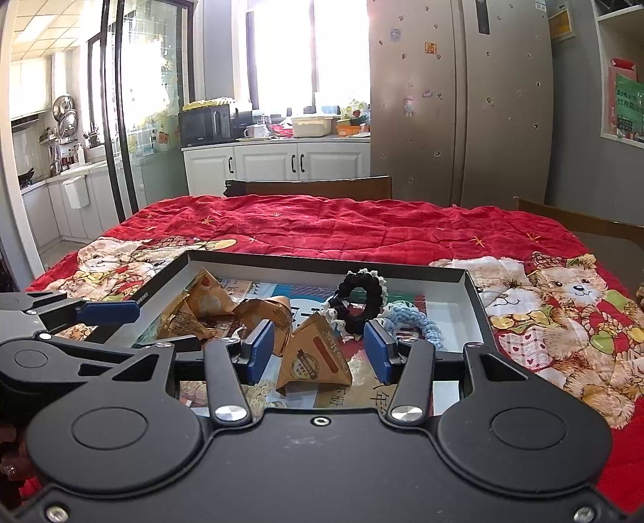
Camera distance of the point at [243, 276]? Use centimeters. Close to 33.3 cm.
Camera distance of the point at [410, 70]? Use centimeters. Close to 110.7 cm.
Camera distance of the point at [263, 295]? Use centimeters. Close to 30.9 cm.
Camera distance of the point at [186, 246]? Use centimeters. Close to 44.5 cm.
